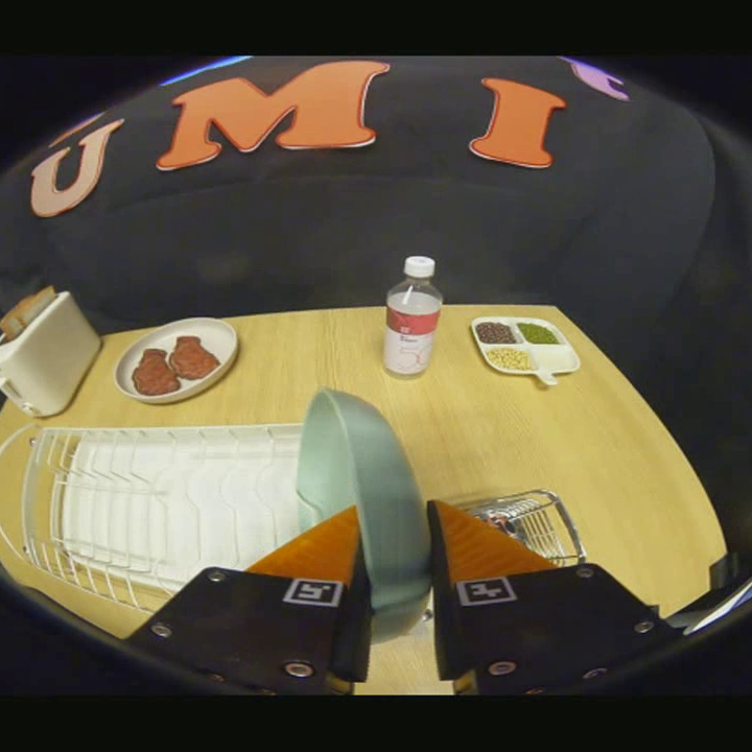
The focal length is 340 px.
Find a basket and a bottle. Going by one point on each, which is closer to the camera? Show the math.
Basket: at (533, 522), depth ≈ 28.7 cm
Bottle: at (413, 319), depth ≈ 37.7 cm
Depths: 28.7 < 37.7
Closer: basket
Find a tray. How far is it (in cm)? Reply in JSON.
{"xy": [527, 347], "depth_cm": 50.3}
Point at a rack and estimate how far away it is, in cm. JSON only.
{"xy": [151, 501], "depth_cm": 28.0}
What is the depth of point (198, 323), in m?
0.488
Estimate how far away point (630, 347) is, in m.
0.727
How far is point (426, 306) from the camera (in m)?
0.369
